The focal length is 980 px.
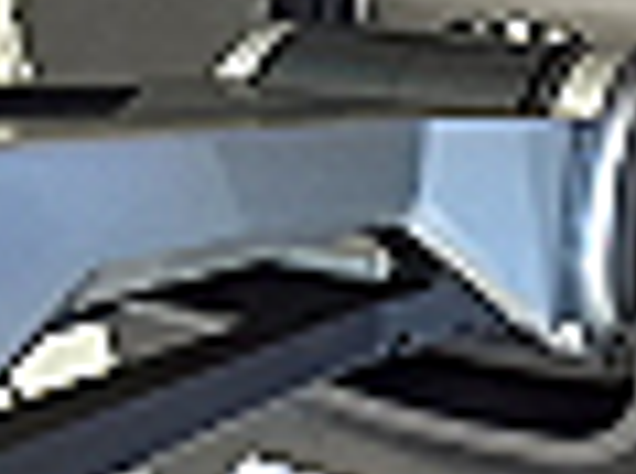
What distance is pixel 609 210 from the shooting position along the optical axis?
32.7 centimetres

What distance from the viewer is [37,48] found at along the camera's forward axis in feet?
2.016

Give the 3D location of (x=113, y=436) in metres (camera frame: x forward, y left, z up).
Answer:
(0.217, 0.040, -0.040)

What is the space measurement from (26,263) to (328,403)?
0.994 ft

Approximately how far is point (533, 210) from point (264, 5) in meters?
0.246

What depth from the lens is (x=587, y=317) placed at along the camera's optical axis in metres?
0.343

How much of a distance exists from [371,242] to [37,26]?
0.386 m

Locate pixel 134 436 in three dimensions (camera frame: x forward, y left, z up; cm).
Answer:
(22.0, 3.7, -4.1)

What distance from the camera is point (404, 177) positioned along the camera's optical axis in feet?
0.872

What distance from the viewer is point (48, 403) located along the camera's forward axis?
0.710 feet

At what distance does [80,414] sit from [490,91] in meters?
0.185

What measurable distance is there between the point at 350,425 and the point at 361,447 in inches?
0.45

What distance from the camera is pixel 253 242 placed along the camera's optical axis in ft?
0.725

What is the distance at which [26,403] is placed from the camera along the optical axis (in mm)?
217

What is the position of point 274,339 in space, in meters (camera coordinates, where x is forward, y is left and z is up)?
(0.267, 0.010, -0.027)

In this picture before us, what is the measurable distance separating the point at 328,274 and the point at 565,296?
0.291 feet

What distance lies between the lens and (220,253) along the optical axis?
21.5 cm

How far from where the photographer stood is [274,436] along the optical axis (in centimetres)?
51.4
